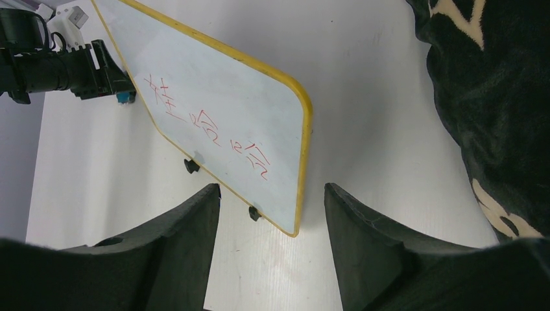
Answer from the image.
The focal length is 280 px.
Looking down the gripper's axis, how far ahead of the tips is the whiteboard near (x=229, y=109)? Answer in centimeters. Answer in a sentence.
Counting only the direction the gripper points, the whiteboard near (x=229, y=109) is ahead of the jaw tips by 14.2 centimeters.
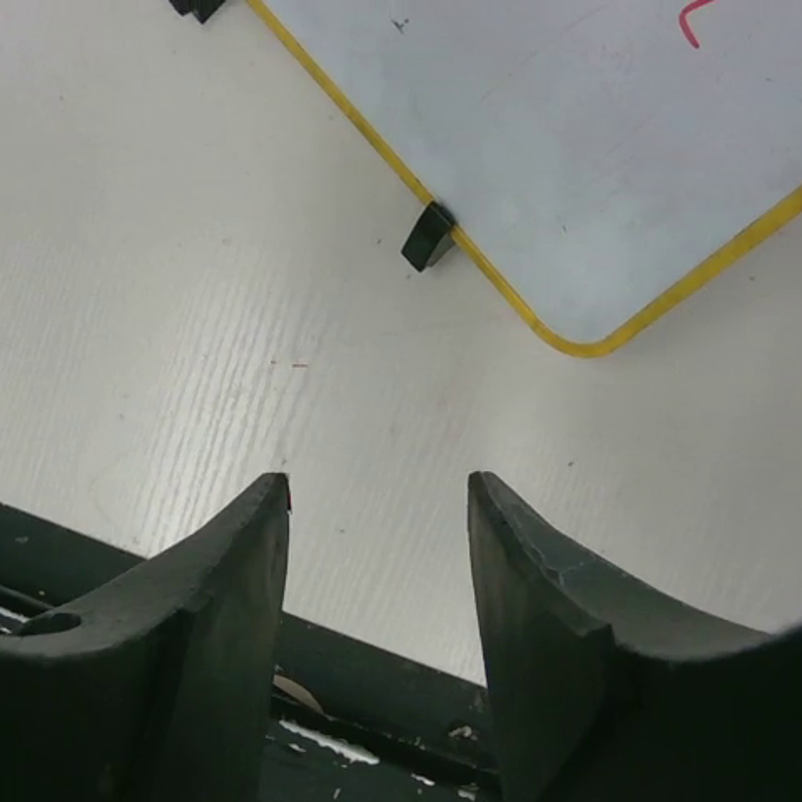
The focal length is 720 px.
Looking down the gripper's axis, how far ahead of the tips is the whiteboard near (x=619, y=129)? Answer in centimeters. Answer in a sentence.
Counting only the direction the gripper points, the whiteboard near (x=619, y=129) is ahead of the jaw tips by 12.2 centimeters.
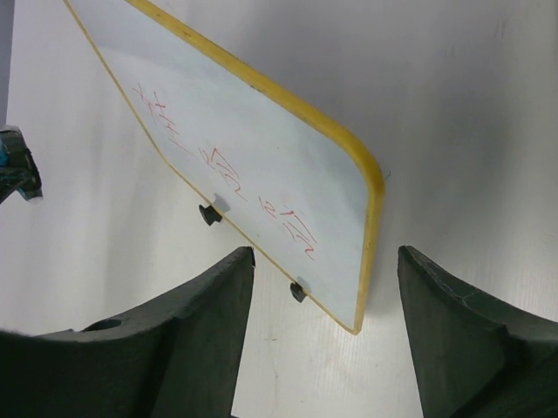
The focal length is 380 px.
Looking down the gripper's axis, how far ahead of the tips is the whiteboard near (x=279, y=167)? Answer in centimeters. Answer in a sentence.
Counting only the direction the gripper points, the whiteboard near (x=279, y=167) is ahead of the jaw tips by 7.9 centimeters.
